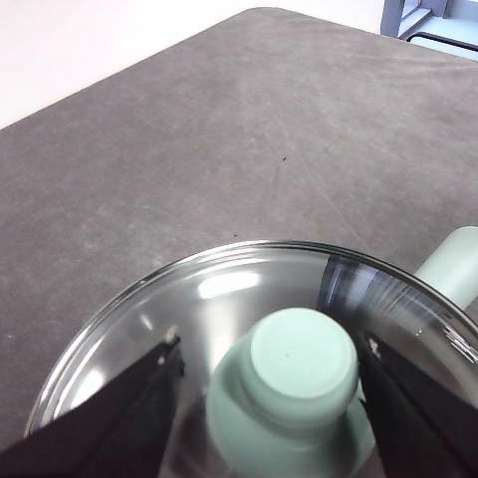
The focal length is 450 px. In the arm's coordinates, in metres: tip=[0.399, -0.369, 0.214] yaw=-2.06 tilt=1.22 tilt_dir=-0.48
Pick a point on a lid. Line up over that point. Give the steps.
Lid: at (244, 299)
Where the gripper would land: (273, 348)
Error right in the image ≈ -0.013 m
Error up in the image ≈ 0.053 m
Image right, in the arm's axes = (cos(yaw), sin(yaw)) = (cos(-2.06), sin(-2.06)) = (-0.470, -0.883)
Image up, in the arm's axes = (-sin(yaw), cos(yaw)) = (0.883, -0.470)
Move = error right * image right + error up * image up = -0.013 * (-0.470, -0.883) + 0.053 * (0.883, -0.470) = (0.053, -0.013) m
Target = tip + move = (0.399, -0.369) + (0.053, -0.013) = (0.452, -0.382) m
Length of the move = sqrt(0.053^2 + (-0.013)^2) = 0.055 m
Lined up before moving (within 0.02 m)? 0.055 >= 0.02, so no
